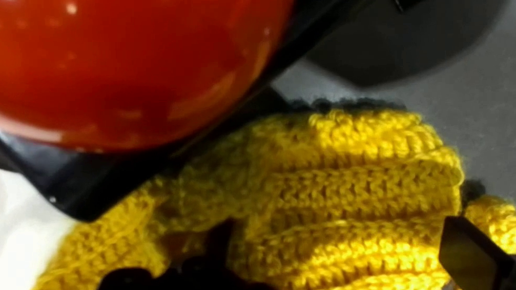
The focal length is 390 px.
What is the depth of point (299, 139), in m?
0.164
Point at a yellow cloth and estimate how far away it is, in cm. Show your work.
Position in the image: (353, 194)
Edge pixels: (48, 262), (461, 201)
Apparent size = √((461 - 48)² + (262 - 201)²) = 417 px
Physical size ≈ 18.7 cm
Depth = focal length · physical size / apparent size = 390 · 18.7 / 417 = 17.5 cm
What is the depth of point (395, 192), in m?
0.167
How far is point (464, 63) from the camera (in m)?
0.174
